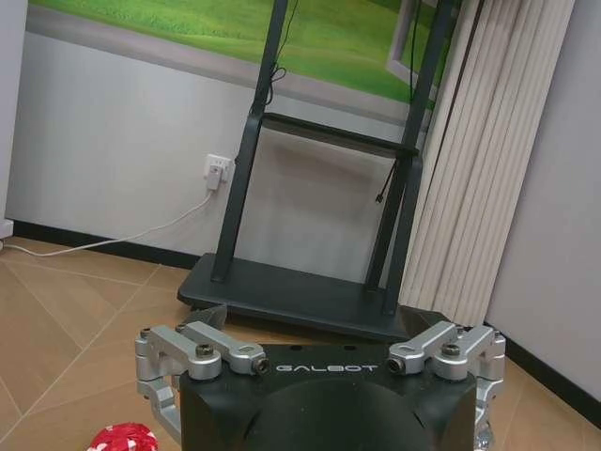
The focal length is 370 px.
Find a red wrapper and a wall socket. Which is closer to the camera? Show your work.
Red wrapper: pixel (128, 436), depth ~ 51.5 cm
Wall socket: pixel (213, 160), depth ~ 131.0 cm
Comparison: 51.5 < 131.0
Closer to the camera: red wrapper
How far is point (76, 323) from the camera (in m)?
0.84
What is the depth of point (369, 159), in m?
1.37
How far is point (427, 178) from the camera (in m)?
1.28
